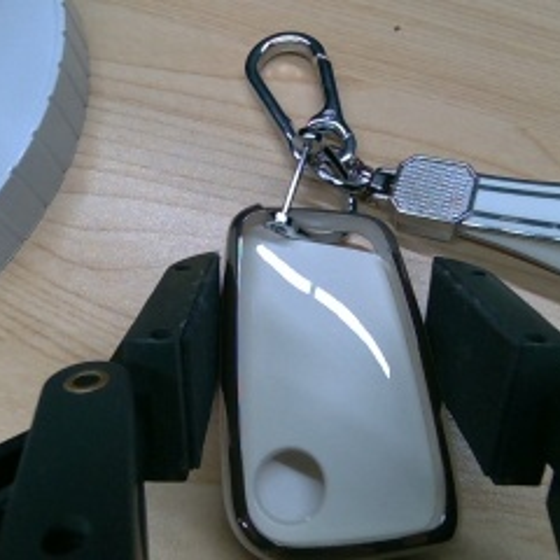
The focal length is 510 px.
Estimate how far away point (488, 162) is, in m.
0.13
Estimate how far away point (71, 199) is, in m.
0.12
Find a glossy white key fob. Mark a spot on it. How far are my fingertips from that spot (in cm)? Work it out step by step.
Where the fingertips would meet: at (323, 309), depth ≈ 11.2 cm
Glossy white key fob: at (337, 484), depth ≈ 7.5 cm
Ahead = object depth − fingertip depth = 7.5 − 11.2 = -3.7 cm
Right of the fingertips ≈ -0.1 cm
Down from the fingertips ≈ 2.4 cm
Distance = √(ahead² + right² + down²) = √((-3.7)² + (-0.1)² + 2.4²) = 4.4 cm
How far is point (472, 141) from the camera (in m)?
0.13
